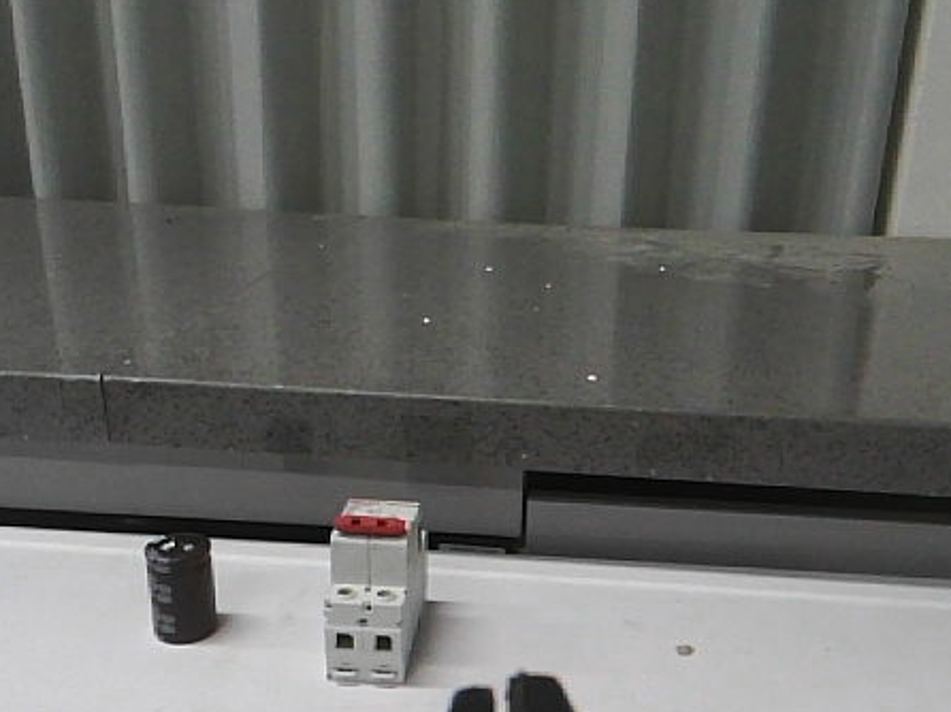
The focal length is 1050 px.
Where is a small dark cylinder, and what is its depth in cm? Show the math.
Location: (175, 559)
Endpoints: (175, 536), (188, 642)
Apparent size = √((188 − 175)² + (642 − 536)²) = 107 px
Actual size ≈ 5.1 cm
Depth = focal length × actual size ÷ apparent size = 1050 × 5.1 ÷ 107 = 50.0 cm
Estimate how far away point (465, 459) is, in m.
0.566
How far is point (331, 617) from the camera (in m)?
0.462
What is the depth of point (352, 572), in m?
0.470
